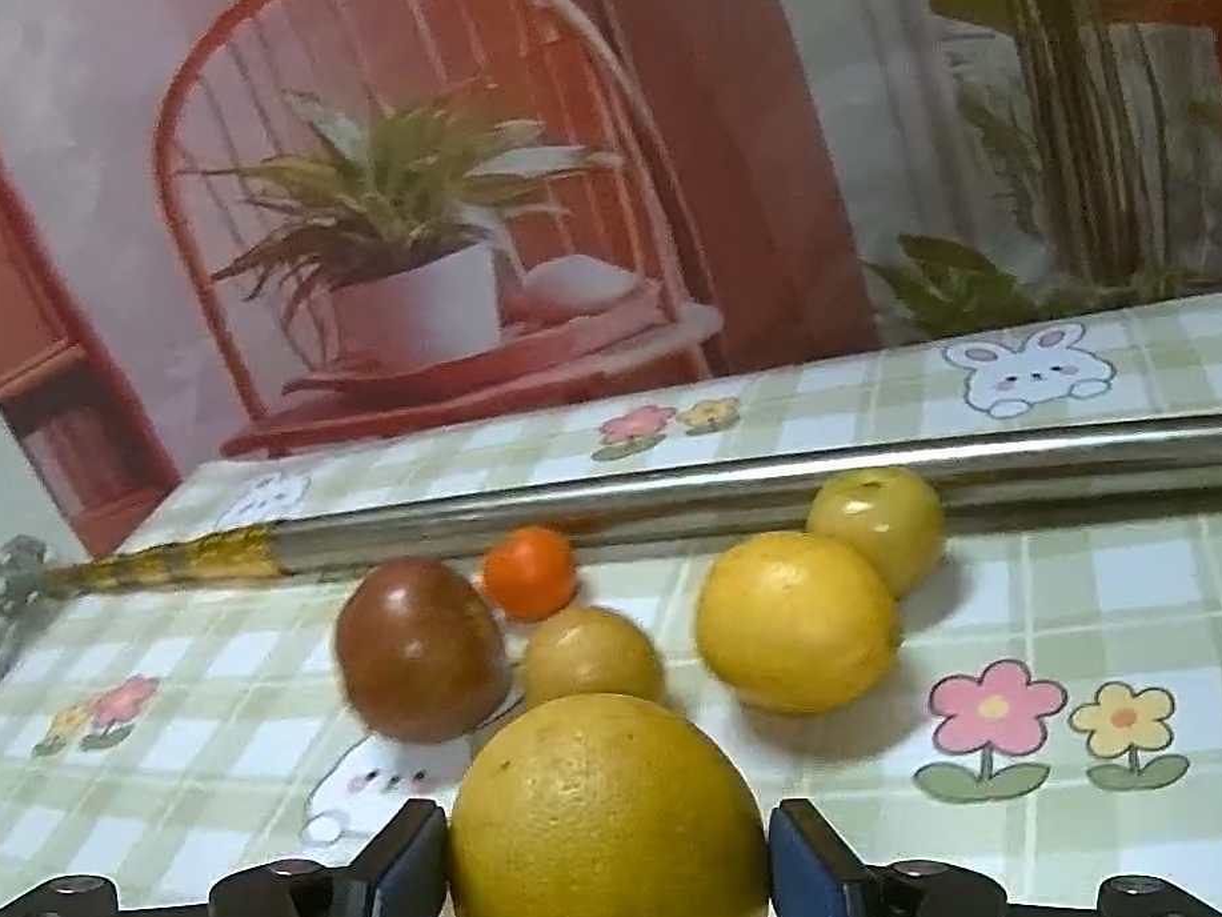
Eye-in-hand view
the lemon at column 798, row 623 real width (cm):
5.9
